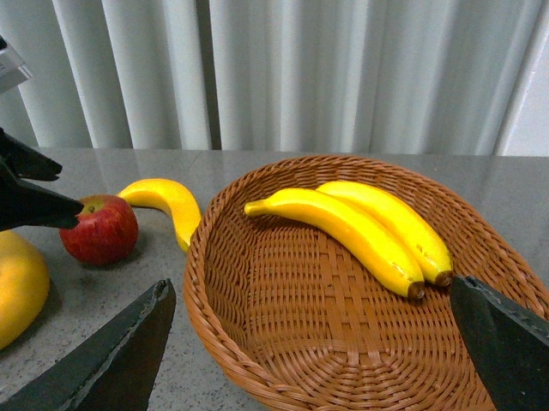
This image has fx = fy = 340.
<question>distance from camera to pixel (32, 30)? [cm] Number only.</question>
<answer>57.5</answer>
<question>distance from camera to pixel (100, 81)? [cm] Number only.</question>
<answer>61.5</answer>
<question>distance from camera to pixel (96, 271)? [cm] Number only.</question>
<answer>34.7</answer>
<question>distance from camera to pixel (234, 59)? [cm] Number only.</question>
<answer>58.0</answer>
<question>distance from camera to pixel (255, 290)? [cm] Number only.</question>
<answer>30.6</answer>
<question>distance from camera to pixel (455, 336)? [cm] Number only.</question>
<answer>9.0</answer>
